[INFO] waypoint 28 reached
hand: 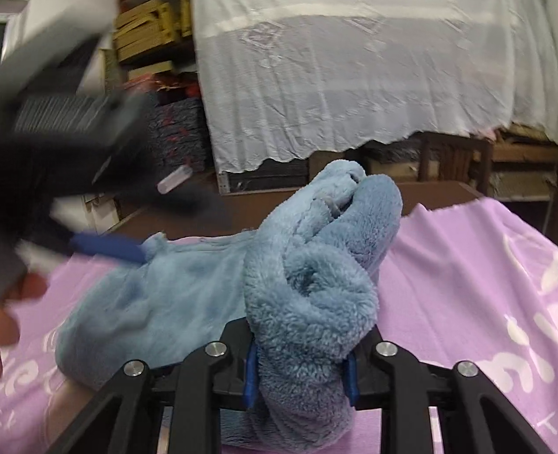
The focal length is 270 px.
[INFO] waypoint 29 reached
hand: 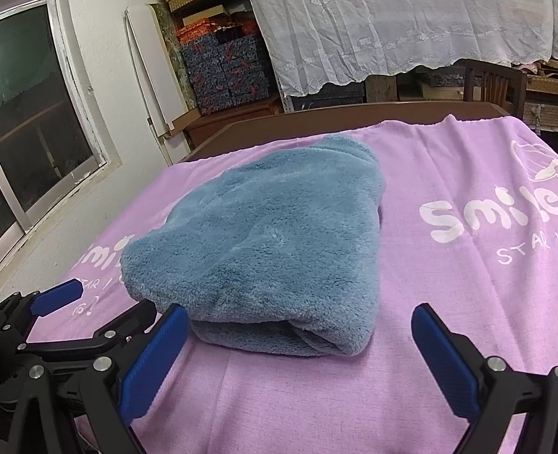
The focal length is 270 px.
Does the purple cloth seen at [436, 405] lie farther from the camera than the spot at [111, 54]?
No
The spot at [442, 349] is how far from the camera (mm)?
72
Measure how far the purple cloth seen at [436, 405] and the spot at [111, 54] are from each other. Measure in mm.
1687
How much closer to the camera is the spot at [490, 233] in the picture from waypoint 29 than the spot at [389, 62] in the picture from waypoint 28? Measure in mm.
688
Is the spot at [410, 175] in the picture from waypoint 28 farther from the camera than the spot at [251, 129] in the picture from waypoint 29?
Yes
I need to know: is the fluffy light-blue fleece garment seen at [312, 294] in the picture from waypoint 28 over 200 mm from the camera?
No
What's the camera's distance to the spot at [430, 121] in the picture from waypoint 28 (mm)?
983
